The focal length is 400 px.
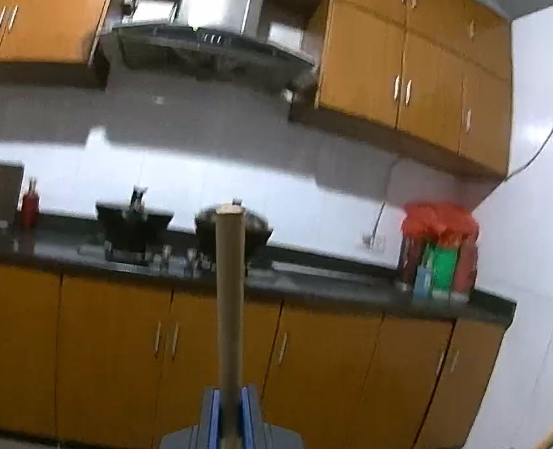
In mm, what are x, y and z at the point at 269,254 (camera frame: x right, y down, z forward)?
(-34, 144, 1922)

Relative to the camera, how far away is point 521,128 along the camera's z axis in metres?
1.817

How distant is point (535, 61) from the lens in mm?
1717

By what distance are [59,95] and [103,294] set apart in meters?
1.071

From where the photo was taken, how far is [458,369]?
5.275 feet

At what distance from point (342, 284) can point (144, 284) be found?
0.853 m

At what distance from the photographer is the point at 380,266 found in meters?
2.085

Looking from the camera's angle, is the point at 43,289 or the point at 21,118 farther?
the point at 21,118

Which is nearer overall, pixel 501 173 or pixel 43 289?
pixel 43 289

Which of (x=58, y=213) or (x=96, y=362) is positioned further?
(x=58, y=213)

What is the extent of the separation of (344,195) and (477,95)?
35.55 inches

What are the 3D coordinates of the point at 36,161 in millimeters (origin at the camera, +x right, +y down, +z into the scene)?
(-1093, -337, 1623)

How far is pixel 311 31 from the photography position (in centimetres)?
180.5

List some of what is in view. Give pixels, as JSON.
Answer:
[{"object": "dark counter", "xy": [297, 279]}, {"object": "brown wooden handle", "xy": [229, 297]}]

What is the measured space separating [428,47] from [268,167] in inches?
39.54

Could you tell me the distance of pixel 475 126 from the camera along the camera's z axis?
181.3cm

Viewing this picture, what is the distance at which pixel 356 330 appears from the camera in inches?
57.30

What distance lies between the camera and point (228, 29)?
1381mm
